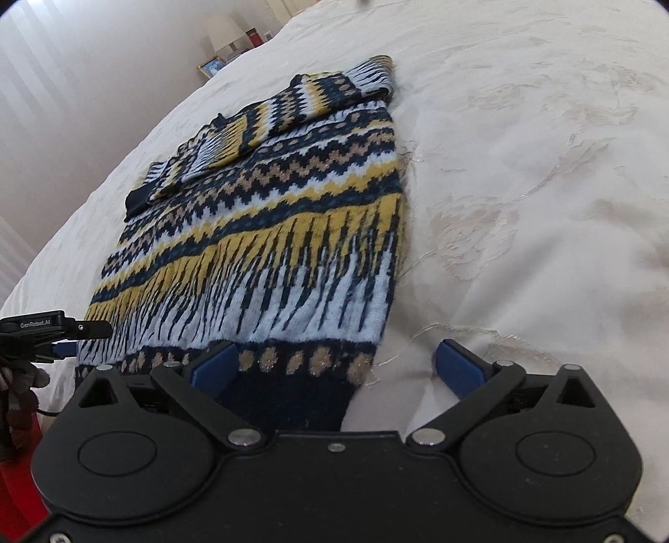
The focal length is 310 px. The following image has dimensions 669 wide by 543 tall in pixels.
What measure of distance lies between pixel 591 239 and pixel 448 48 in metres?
0.325

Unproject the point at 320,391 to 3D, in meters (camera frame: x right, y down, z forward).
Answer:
(-0.008, 0.053, 0.139)

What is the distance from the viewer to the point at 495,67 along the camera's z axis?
23.4 cm

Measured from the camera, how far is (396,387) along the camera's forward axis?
13.1cm

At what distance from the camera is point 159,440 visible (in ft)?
0.163

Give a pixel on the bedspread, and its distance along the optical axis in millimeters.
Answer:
(522, 188), 151 millimeters

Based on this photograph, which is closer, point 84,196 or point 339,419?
point 339,419

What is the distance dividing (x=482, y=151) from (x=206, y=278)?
209 millimetres

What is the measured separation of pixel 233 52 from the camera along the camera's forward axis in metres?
1.375

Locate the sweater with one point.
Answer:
(272,233)

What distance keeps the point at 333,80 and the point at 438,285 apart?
0.310 m

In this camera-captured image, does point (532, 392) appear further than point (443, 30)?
No

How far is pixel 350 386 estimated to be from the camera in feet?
0.445

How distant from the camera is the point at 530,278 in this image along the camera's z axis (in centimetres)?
12.7

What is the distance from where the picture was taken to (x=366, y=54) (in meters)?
0.380

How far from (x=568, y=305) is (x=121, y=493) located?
16.1 cm

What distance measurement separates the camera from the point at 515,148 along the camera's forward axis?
0.558 feet

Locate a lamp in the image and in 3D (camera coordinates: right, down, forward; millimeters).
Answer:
(223, 31), at (-644, -1370, 1253)

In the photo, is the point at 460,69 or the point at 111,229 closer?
the point at 460,69

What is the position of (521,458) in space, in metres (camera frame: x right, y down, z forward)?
(0.035, 0.035, 0.045)
